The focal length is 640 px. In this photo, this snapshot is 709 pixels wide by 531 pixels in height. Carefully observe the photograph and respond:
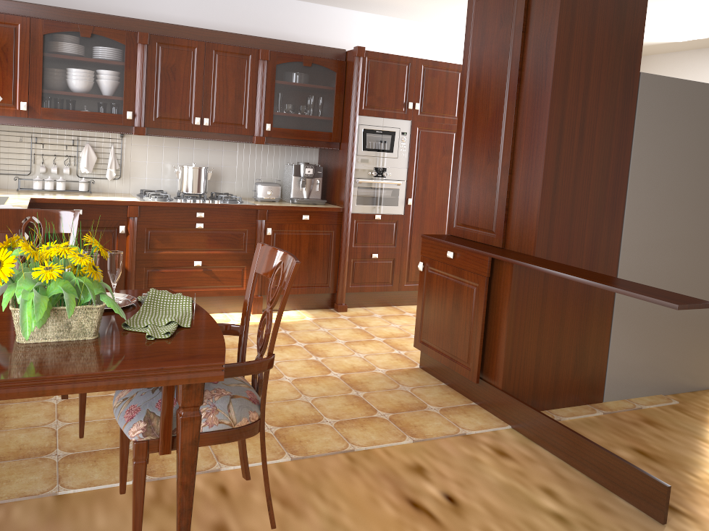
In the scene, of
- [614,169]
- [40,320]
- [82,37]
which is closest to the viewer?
[40,320]

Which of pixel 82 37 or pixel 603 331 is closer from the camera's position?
pixel 603 331

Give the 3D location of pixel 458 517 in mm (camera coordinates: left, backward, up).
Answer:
(-362, -2321, -880)

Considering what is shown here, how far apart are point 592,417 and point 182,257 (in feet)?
9.20

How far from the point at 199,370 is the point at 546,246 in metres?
2.18

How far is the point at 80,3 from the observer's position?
4412mm

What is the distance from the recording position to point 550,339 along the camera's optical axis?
3.26m

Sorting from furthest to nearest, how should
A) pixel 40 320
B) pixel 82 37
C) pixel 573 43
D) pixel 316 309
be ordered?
pixel 316 309
pixel 82 37
pixel 573 43
pixel 40 320

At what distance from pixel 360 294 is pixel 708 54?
395 centimetres

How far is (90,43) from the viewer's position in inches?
161

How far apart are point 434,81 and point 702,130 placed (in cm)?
218

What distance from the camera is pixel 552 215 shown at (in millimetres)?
3127

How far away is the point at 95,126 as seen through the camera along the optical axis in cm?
421

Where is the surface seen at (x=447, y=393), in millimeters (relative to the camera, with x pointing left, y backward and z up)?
(-493, -3473, -676)

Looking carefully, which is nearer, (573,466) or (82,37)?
(573,466)

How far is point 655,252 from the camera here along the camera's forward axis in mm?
3486

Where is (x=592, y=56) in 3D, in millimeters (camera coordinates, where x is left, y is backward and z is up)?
(-1156, -3053, 1019)

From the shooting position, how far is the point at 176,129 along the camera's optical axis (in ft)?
14.5

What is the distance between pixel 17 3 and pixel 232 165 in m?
1.86

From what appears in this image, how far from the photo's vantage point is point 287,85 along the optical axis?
15.4ft

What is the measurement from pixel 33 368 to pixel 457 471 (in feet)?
5.98

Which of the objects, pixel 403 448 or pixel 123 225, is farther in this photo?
pixel 123 225

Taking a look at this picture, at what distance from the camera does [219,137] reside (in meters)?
4.58
